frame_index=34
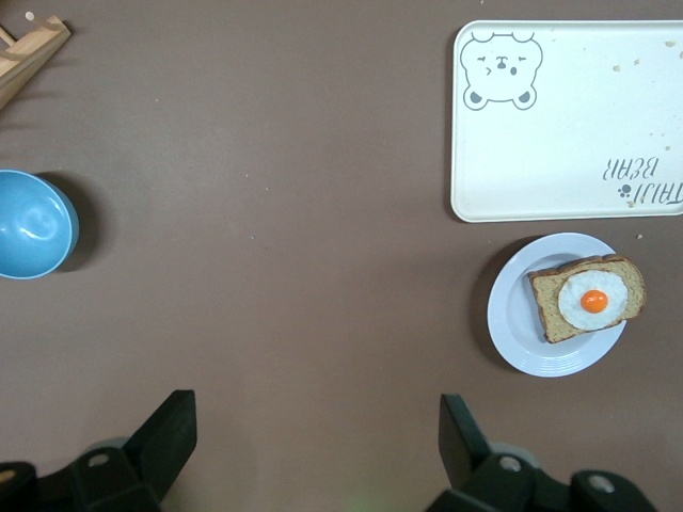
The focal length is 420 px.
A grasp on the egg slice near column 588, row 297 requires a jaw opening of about 10.0 centimeters.
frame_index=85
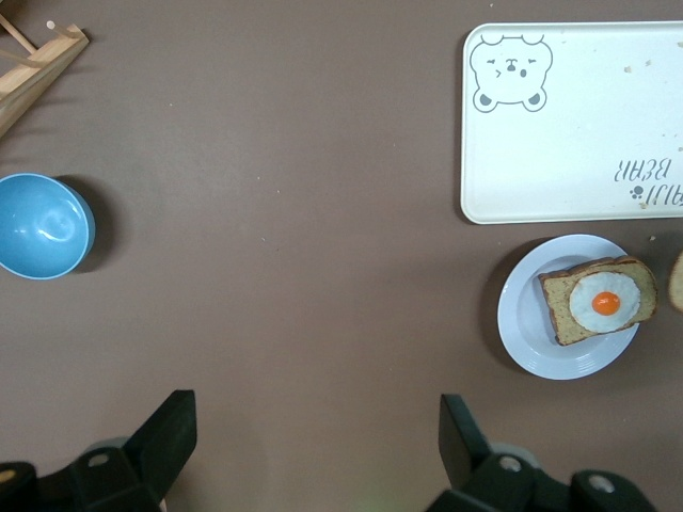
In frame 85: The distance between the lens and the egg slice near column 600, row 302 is 57.4 centimeters.
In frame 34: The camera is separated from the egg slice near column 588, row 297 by 57.7 centimeters.
